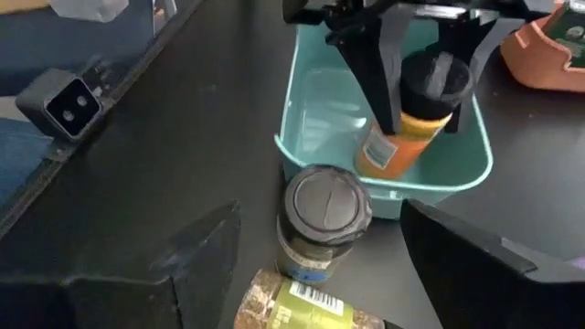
(1) Moving from the amber jar at [292, 306] to the grey cap at [428, 90], does the horizontal pixel coordinate increase?
Solution: yes
(2) If the photo were rotated 90 degrees clockwise, which would be further left: the grey-topped jar at [324, 215] or the amber jar at [292, 306]?
Solution: the amber jar
(3) With only rightward moves allowed in the camera's view, which of the grey cap at [428, 90] or the grey-topped jar at [324, 215] should be moved to close the gap between them?
Solution: the grey-topped jar
(4) If paint floods the photo upward from the bottom, does the grey-topped jar at [324, 215] stay clear of it longer than the amber jar at [292, 306]?
Solution: yes
